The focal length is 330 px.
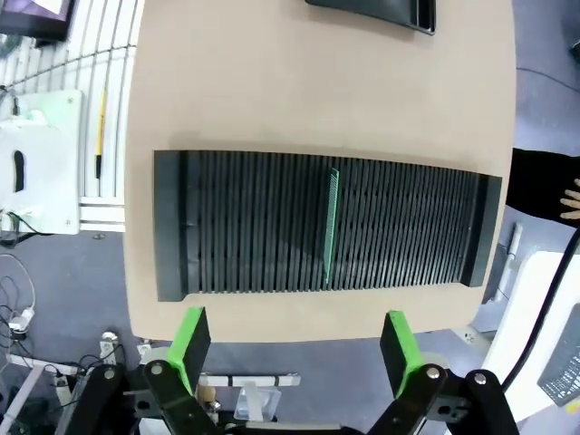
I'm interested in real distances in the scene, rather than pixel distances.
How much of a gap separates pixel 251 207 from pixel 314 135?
0.396 ft

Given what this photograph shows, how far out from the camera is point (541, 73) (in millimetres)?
1431

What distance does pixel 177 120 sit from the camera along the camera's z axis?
0.362 metres

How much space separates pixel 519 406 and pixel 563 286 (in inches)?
16.97

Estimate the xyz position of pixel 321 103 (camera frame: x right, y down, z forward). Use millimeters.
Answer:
(40, -156, 390)

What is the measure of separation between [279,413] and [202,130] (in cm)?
175.4

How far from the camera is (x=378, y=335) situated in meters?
0.495

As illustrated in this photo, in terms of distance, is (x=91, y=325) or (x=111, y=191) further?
(x=91, y=325)

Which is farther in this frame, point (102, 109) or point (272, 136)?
point (102, 109)

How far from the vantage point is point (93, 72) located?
1.414 ft

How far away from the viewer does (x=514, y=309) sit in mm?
572

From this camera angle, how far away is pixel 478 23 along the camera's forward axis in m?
0.396

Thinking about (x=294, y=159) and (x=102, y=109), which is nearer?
(x=294, y=159)

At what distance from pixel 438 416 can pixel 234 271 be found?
33.3 cm

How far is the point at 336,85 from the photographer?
1.270 ft

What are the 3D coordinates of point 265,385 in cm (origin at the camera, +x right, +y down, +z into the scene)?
(-12.2, 82.1, 154.5)

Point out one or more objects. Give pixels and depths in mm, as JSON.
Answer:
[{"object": "slotted rack", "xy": [245, 227], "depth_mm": 388}]

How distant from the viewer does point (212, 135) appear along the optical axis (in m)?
0.375
